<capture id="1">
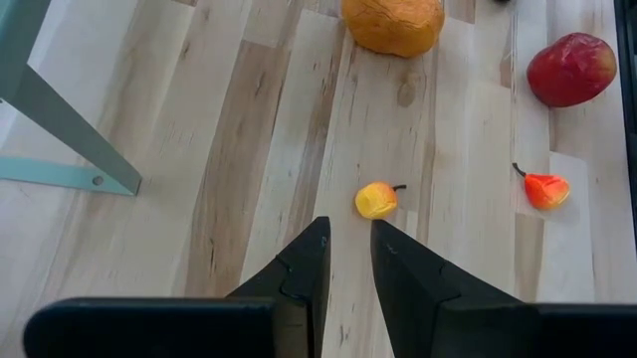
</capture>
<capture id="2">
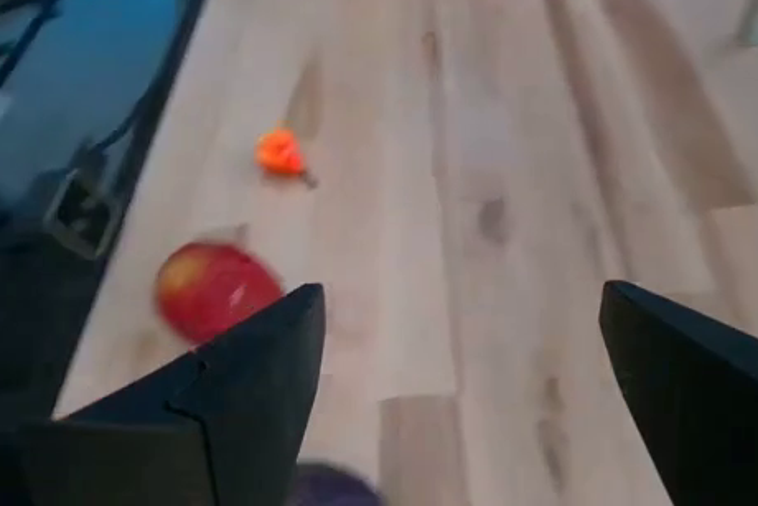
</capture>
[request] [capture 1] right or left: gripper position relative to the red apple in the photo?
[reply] left
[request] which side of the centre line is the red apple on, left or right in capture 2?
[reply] left
